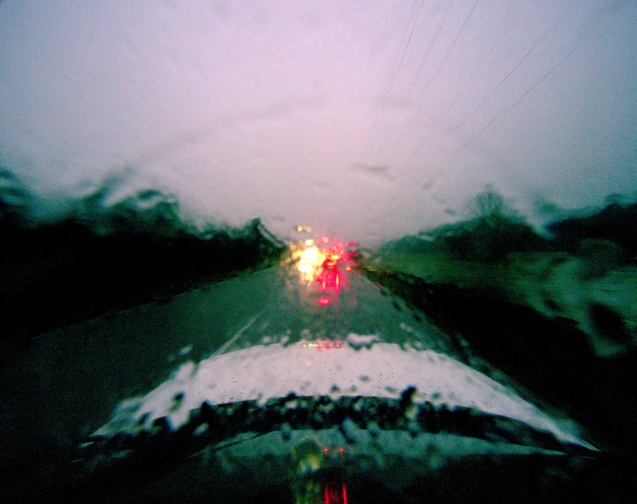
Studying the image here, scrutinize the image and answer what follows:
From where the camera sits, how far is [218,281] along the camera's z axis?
43.1ft

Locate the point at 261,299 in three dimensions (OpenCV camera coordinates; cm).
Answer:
(-203, 158, 786)

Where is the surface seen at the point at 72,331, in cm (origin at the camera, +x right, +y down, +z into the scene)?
(-534, 169, 507)

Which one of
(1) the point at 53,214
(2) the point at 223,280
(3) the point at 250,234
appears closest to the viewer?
(1) the point at 53,214

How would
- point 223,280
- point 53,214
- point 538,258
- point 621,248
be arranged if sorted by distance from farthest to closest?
point 621,248 → point 223,280 → point 53,214 → point 538,258

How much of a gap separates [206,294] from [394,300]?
6.67 meters

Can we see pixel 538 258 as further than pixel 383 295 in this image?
No

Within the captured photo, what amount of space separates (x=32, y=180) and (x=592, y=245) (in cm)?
7957

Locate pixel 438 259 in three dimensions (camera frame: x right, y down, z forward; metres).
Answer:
(3.09, 0.24, 6.36)

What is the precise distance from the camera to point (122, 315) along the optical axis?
6.35 meters

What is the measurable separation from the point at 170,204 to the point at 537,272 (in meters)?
12.9

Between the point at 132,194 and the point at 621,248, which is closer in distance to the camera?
the point at 132,194

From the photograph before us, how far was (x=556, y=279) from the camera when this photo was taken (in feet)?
12.0

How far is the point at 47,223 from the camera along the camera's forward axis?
29.4 ft

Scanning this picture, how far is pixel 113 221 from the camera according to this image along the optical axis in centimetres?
1235

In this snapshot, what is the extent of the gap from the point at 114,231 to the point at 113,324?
30.4 ft

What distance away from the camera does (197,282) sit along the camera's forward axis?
12511mm

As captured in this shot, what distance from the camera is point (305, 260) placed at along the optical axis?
5579 cm

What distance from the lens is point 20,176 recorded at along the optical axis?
8.92m

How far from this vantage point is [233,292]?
926 cm

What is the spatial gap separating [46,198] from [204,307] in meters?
9.39

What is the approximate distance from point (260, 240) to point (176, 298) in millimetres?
30716

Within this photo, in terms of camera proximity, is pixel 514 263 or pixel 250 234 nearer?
pixel 514 263
